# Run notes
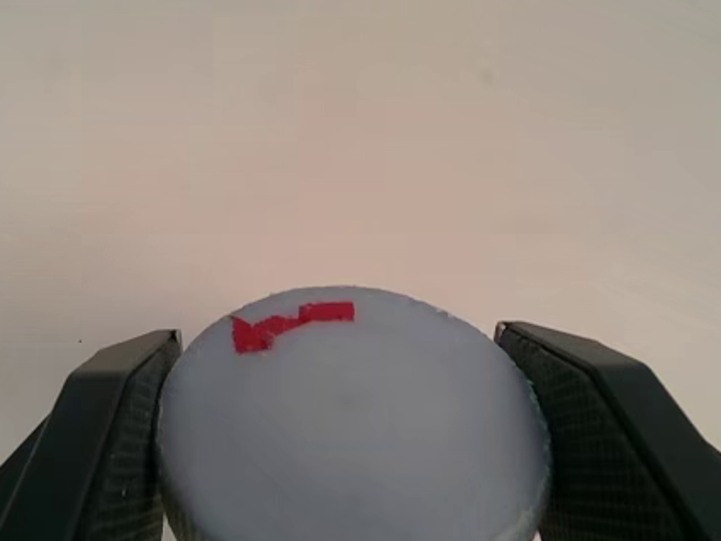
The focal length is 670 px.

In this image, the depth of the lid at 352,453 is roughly 73 millimetres.
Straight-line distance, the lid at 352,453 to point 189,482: 18 millimetres.
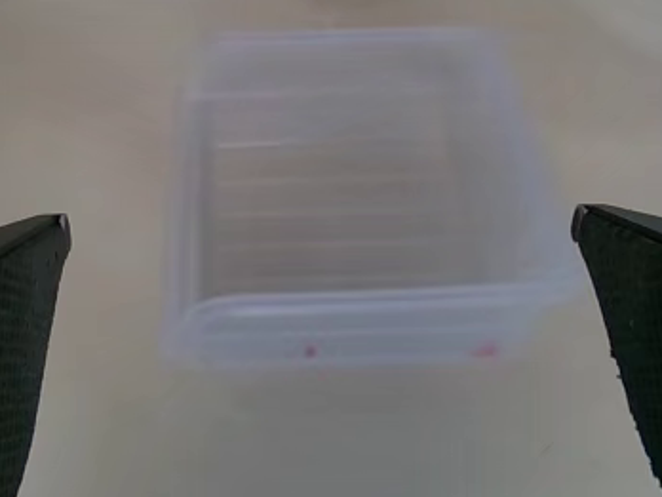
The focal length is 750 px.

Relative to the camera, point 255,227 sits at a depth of 250 millimetres.
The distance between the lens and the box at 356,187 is 264 millimetres.
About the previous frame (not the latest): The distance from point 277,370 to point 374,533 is 24 millimetres.
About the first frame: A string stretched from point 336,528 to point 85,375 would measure 33 millimetres.
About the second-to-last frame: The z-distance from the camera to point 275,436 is 74 millimetres.
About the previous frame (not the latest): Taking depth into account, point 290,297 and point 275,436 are 24 millimetres apart.
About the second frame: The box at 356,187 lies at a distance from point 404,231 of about 24 millimetres.
